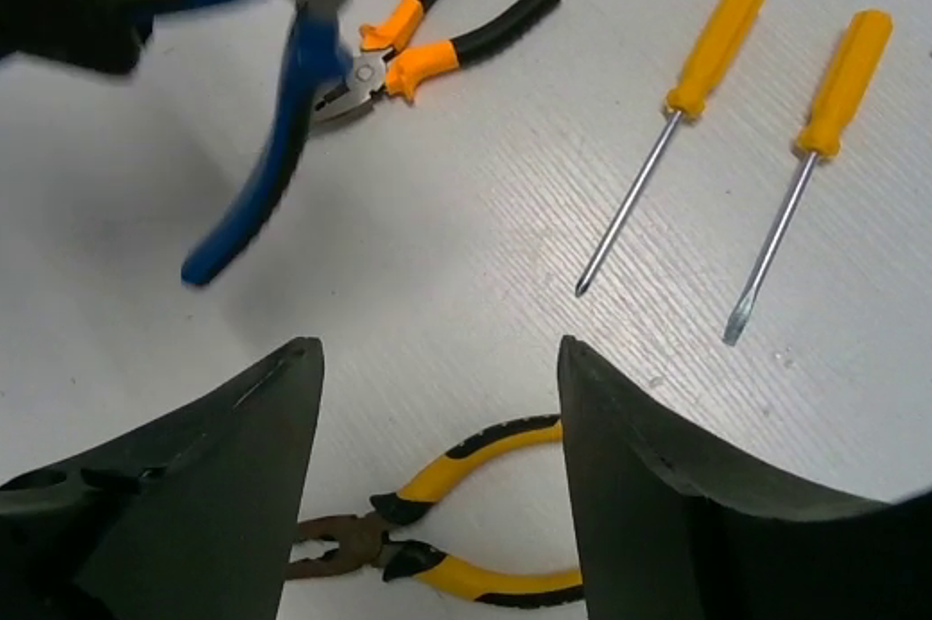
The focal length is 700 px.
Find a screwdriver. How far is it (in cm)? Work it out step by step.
Location: (868, 34)
Edges: (728, 342), (877, 11)
Apparent size = sqrt((877 - 728)**2 + (342 - 11)**2) = 363 px
Real size ~ 15.9 cm
Depth = focal length * real size / apparent size = 700 * 15.9 / 363 = 30.7 cm
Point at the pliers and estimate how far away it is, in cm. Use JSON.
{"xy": [362, 538], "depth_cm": 29.6}
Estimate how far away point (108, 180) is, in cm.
35.8
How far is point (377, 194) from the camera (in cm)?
33.6
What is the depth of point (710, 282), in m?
0.306
